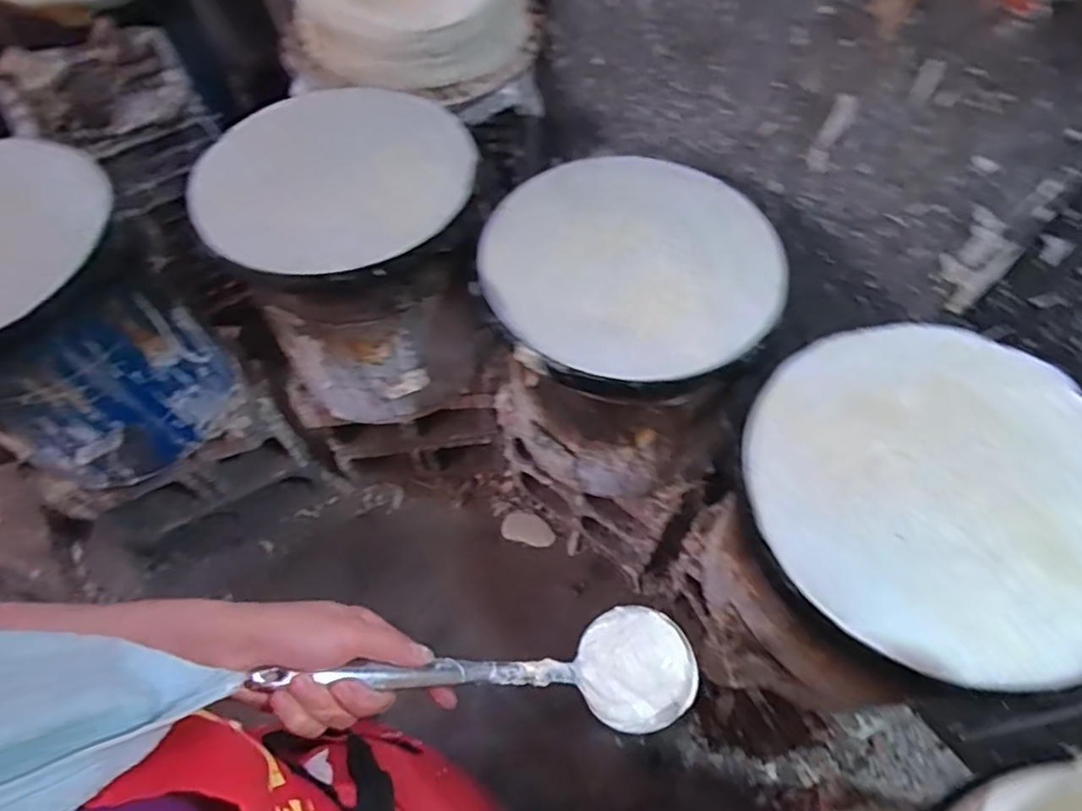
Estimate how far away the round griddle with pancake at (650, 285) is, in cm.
81.9
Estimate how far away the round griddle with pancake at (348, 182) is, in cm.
89.1
